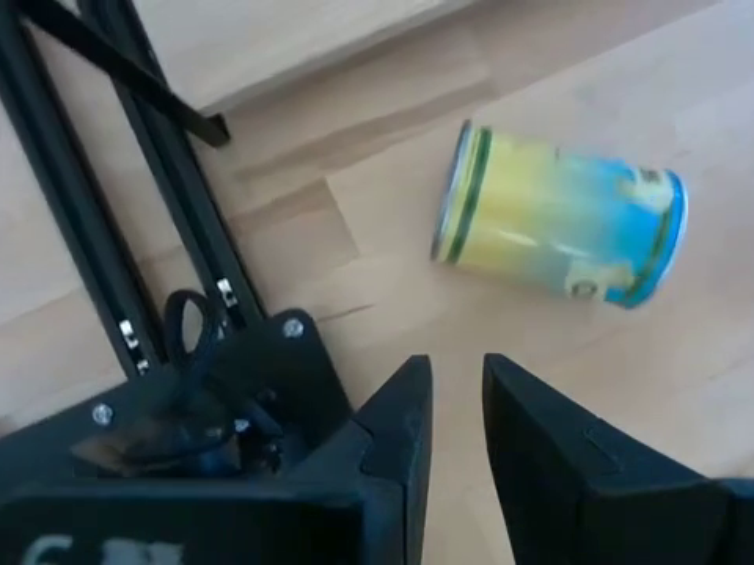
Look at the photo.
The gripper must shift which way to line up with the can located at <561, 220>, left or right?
right

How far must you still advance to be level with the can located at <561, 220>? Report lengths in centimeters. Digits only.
11.3

